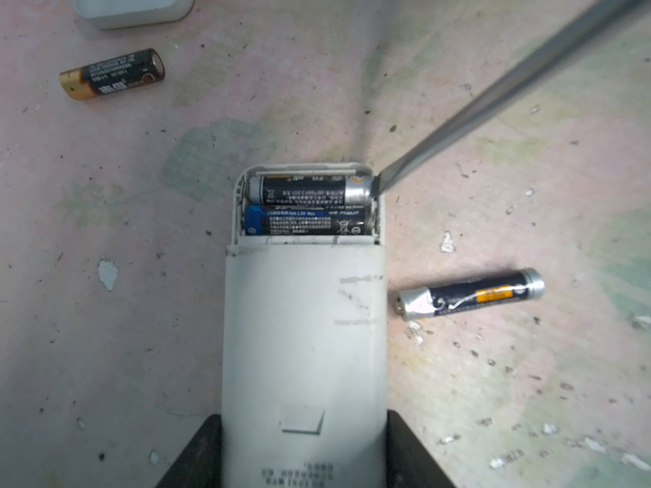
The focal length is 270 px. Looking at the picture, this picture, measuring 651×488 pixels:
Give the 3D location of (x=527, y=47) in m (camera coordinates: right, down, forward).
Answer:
(0.071, -0.065, 0.111)

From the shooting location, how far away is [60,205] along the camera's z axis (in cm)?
11.6

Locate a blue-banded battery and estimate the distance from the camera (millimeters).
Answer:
[301, 222], 96 millimeters

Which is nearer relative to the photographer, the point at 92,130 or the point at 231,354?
the point at 231,354

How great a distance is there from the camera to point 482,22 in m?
0.11

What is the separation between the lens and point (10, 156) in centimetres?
12.1

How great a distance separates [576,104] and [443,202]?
0.175 feet

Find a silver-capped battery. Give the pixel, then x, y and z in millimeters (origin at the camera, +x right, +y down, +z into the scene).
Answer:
[470, 294], at (46, 16, 92)

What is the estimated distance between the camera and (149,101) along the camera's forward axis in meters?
0.12

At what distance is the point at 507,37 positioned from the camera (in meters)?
0.11

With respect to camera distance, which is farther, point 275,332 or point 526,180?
point 526,180

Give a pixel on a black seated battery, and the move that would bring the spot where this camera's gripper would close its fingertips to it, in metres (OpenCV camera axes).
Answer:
[309, 190], offset (0.003, -0.075, 0.008)

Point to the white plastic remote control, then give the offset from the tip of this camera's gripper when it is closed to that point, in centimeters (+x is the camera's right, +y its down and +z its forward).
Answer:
(303, 338), offset (0.2, -3.0, -0.5)

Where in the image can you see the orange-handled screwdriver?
(512,88)

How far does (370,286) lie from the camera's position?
3.42 inches

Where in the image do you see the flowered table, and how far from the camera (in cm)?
(46,338), 10.8 cm

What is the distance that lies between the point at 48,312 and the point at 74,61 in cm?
10.9

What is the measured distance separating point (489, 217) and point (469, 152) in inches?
0.91

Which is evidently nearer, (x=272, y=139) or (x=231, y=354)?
(x=231, y=354)

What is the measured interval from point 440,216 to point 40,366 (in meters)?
0.18

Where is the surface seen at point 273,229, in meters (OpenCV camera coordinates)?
(-0.019, -0.004, 0.095)

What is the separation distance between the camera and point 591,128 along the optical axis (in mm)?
106

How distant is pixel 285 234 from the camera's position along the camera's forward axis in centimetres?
9.1
